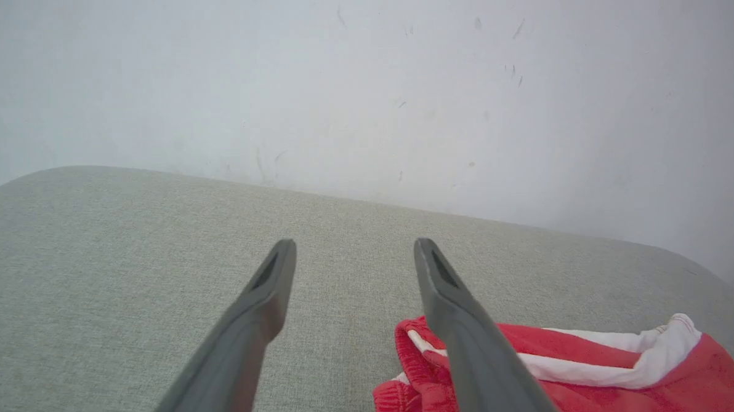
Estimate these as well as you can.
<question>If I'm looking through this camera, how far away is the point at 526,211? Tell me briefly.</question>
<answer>Estimated at 626 mm.</answer>
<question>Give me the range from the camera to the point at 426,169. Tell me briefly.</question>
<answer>About 572 mm.</answer>
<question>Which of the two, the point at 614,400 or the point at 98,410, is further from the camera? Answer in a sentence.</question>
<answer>The point at 614,400 lies farther out.</answer>
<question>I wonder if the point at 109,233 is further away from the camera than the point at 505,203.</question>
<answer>No.</answer>
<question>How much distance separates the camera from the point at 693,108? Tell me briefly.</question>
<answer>Roughly 515 mm from the viewpoint.</answer>
